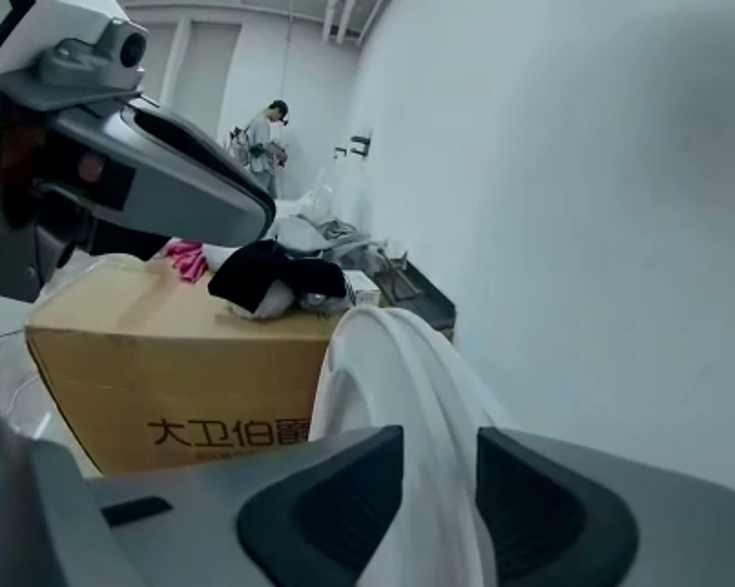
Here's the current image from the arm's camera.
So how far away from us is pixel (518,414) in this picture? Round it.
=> 33 cm.
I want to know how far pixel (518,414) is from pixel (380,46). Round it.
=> 245 cm.
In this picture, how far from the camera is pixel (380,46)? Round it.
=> 169 cm.
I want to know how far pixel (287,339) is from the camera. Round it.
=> 45 cm.
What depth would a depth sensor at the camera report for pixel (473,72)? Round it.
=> 50 cm.
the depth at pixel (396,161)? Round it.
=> 98 cm.
